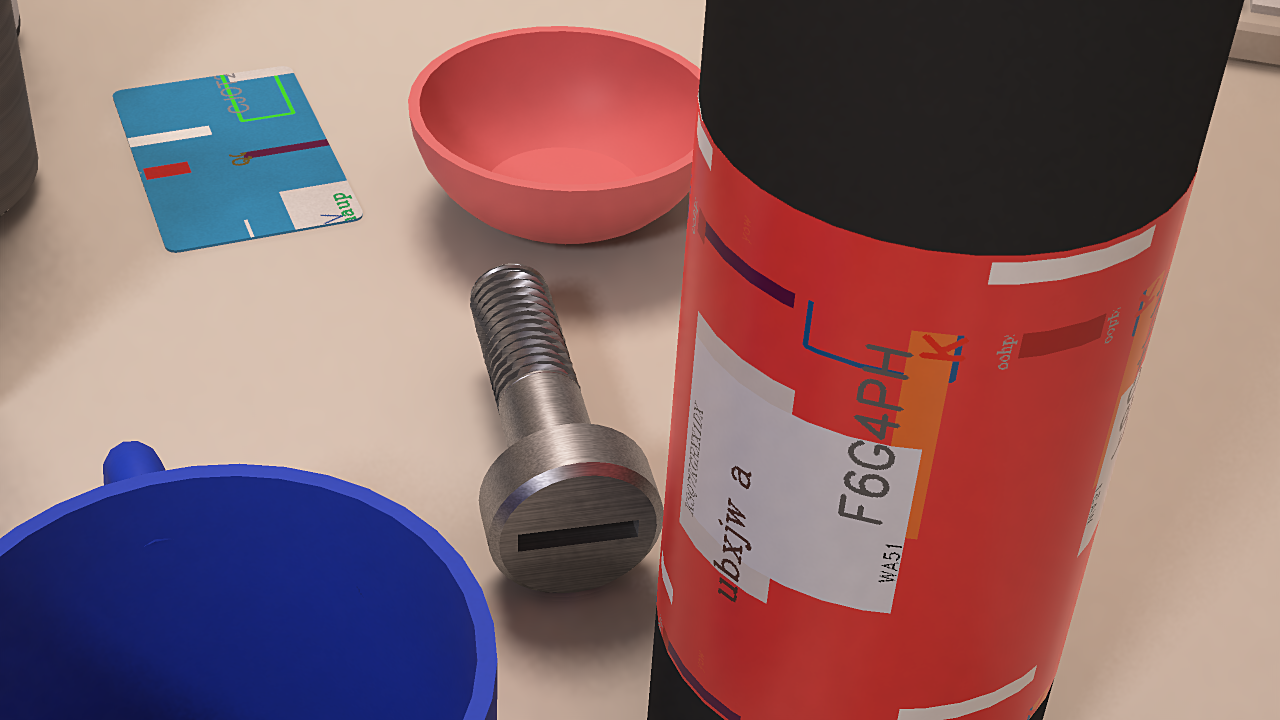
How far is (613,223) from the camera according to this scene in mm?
491

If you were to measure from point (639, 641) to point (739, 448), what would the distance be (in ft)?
0.377

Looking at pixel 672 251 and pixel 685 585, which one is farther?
pixel 672 251

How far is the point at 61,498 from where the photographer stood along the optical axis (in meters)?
0.428

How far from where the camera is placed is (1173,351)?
0.492 m

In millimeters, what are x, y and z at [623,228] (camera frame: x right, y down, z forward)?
(-4, -34, 497)

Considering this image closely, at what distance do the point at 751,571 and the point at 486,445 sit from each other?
15.0cm

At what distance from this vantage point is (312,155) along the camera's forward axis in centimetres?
54.1

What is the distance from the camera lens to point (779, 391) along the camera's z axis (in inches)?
11.25

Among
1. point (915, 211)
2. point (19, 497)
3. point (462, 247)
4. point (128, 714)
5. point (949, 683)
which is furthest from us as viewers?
point (462, 247)

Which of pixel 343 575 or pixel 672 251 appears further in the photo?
pixel 672 251

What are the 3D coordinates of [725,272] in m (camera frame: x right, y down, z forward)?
(0.013, -0.013, 0.285)

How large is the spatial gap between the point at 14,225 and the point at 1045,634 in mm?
313

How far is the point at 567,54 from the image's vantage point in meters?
0.545

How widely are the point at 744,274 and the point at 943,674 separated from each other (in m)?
0.081

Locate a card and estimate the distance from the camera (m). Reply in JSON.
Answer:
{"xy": [233, 159], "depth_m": 0.538}

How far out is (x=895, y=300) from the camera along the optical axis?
0.266 metres

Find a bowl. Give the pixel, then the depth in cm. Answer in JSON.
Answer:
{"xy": [559, 130], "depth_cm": 54.7}

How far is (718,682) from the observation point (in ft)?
1.089
